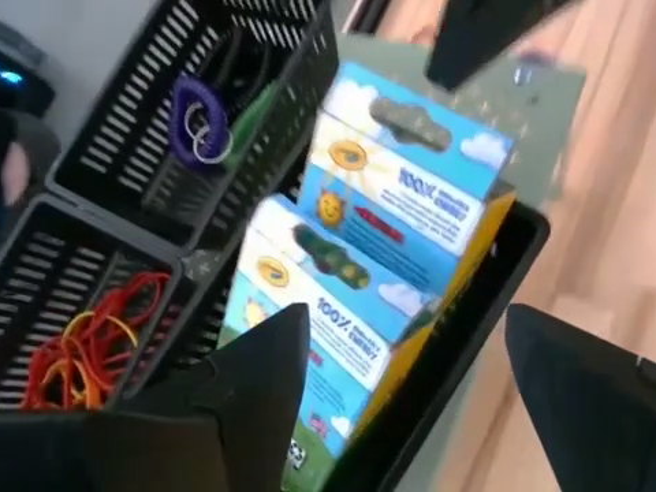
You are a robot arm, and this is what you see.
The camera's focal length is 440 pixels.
**Question:** The surface at (417, 105) vs the surface at (544, 435), which is nearer the lens?
**Answer:** surface at (544, 435)

**Question:** Distance of the surface at (306, 217) from camera < 9 cm?
**Answer:** no

**Question:** is the camera less than 34 cm away from the surface at (228, 190)
**Answer:** yes

